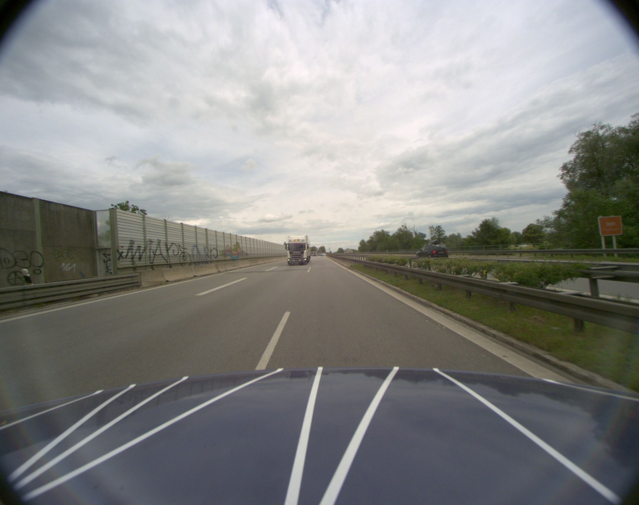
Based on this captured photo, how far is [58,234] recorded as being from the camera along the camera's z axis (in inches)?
400

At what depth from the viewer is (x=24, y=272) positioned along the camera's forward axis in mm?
8864

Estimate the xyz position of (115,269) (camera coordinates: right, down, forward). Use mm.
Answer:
(-10740, 738, 11771)

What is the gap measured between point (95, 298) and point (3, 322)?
9.94 ft

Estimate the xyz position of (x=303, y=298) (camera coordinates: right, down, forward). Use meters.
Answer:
(-0.63, 1.59, 8.21)

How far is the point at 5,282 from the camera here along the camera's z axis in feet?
27.0

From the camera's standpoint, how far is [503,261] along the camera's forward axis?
17785 mm

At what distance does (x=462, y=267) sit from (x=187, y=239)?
63.1 ft

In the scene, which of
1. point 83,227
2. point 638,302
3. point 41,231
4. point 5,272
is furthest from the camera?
point 83,227

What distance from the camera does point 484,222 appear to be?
44.0 m

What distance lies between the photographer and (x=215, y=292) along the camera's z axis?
1022 centimetres

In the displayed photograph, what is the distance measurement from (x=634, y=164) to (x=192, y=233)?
170 feet

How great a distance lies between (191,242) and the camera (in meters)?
18.9

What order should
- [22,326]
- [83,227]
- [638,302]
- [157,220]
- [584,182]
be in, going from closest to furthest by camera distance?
[638,302]
[22,326]
[83,227]
[157,220]
[584,182]

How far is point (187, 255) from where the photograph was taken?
18322 mm

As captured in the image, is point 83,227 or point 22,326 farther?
point 83,227

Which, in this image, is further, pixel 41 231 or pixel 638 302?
pixel 41 231

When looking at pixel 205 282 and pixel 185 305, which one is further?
pixel 205 282

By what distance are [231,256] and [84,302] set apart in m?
18.7

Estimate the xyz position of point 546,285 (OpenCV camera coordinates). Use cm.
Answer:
(434, 59, 432)

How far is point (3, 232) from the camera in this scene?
830 cm

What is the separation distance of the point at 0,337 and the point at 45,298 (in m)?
3.28

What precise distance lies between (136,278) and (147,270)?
9.30 ft
